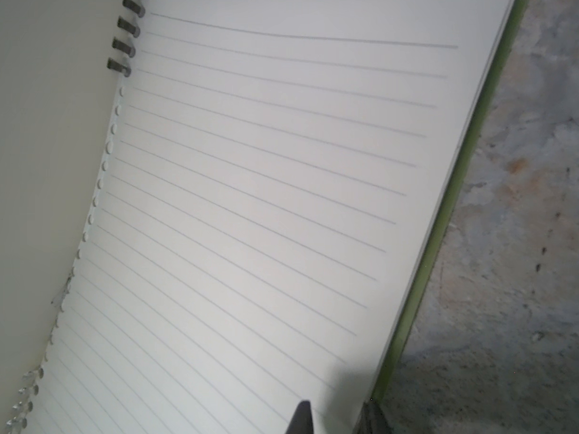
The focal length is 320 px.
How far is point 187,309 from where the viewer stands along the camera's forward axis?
0.14 metres

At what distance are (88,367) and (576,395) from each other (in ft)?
0.69

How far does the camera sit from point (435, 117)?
0.10 meters

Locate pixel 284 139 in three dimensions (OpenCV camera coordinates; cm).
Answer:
(-0.1, -2.8, 13.0)

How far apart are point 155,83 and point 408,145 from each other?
141 millimetres

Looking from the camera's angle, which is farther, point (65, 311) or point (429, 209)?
point (65, 311)

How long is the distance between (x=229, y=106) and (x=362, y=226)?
0.08 metres

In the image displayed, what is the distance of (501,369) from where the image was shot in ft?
0.27

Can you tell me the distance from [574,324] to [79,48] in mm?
220

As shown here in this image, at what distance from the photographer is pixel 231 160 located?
14.4 cm

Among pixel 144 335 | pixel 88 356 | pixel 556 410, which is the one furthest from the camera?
pixel 88 356

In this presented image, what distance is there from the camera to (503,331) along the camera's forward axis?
0.08m

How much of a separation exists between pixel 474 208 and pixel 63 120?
18.5 centimetres

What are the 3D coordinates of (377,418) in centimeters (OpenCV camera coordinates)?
(2.4, 5.0, 8.0)

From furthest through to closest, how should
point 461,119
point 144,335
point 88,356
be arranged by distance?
point 88,356 → point 144,335 → point 461,119

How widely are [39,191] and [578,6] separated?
0.22m

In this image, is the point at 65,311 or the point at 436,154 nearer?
the point at 436,154

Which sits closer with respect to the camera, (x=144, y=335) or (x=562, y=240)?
(x=562, y=240)

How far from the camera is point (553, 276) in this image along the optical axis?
0.259ft

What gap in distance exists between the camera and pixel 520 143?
0.09 metres

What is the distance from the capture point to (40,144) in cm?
16.7

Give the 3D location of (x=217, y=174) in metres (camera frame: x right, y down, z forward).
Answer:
(-0.030, -0.017, 0.147)

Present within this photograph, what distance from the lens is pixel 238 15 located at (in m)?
0.16
